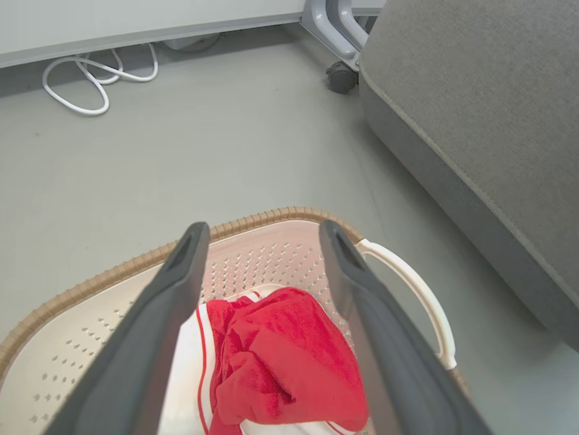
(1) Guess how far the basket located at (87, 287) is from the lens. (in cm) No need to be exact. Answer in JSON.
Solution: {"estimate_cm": 19}
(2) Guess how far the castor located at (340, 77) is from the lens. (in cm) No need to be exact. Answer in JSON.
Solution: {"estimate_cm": 60}
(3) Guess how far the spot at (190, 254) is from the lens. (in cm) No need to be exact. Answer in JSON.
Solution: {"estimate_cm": 9}
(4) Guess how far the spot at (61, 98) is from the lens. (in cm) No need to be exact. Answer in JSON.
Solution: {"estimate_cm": 45}
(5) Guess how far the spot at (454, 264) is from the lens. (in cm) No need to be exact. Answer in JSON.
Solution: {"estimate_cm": 47}
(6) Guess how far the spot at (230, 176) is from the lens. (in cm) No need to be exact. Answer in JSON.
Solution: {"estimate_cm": 46}
